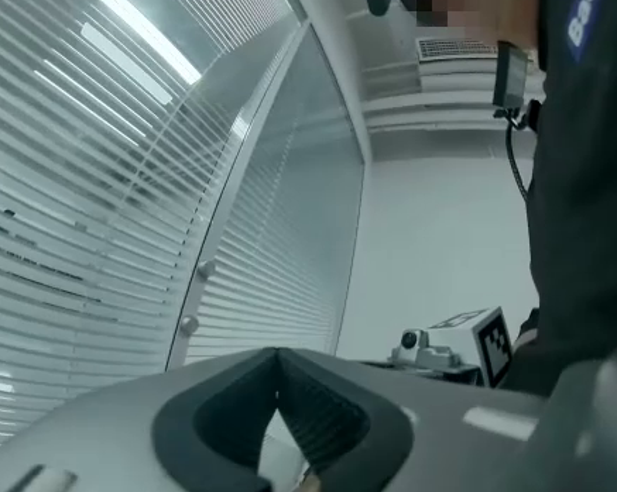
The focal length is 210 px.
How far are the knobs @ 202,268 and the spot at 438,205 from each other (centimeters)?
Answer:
The distance of the knobs @ 202,268 from the spot at 438,205 is about 129 cm.
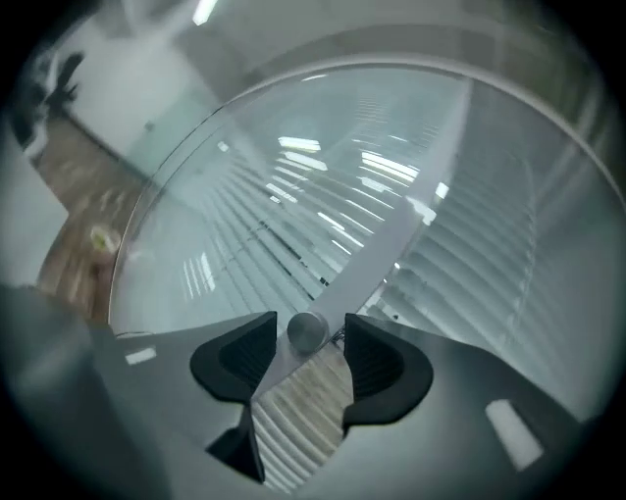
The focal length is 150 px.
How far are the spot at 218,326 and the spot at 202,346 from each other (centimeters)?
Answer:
The distance of the spot at 218,326 from the spot at 202,346 is about 2 cm.
